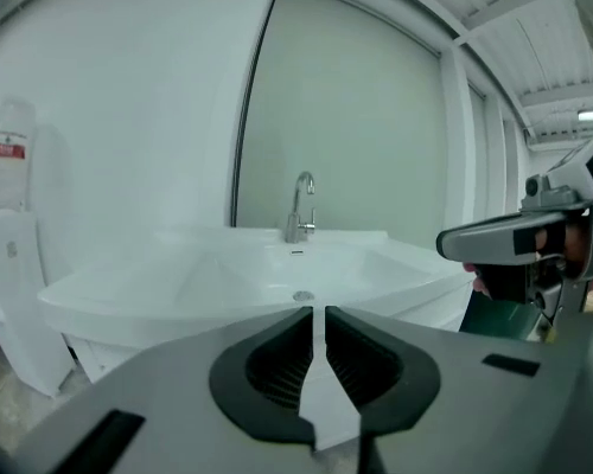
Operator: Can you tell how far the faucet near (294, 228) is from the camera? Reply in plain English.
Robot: Relative to the camera, the faucet near (294, 228) sits at a depth of 655 millimetres.
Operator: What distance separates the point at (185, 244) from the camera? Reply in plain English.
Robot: The distance between the camera and the point at (185, 244) comes out to 577 millimetres.
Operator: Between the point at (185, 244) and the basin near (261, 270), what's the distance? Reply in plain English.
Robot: Measured point to point, the point at (185, 244) and the basin near (261, 270) are 276 millimetres apart.
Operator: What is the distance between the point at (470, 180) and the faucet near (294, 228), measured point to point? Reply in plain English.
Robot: Measured point to point, the point at (470, 180) and the faucet near (294, 228) are 1531 millimetres apart.
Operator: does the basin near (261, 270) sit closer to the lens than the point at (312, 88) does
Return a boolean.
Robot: true
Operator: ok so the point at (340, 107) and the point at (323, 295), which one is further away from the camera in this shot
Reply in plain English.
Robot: Seen from the camera, of the point at (340, 107) and the point at (323, 295) the further one is the point at (340, 107).
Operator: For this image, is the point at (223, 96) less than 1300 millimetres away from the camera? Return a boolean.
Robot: true
